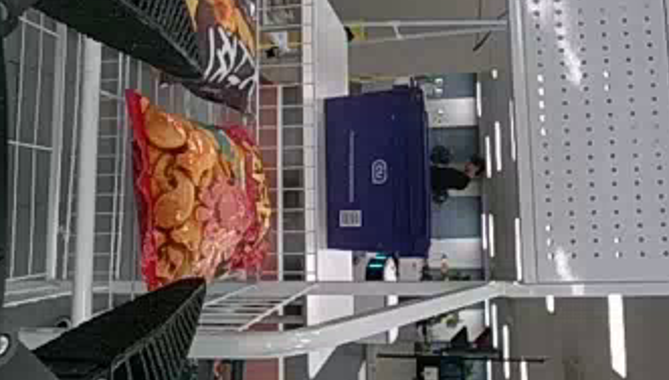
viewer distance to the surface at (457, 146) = 273.6 inches
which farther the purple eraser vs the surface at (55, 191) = no purple eraser in this image
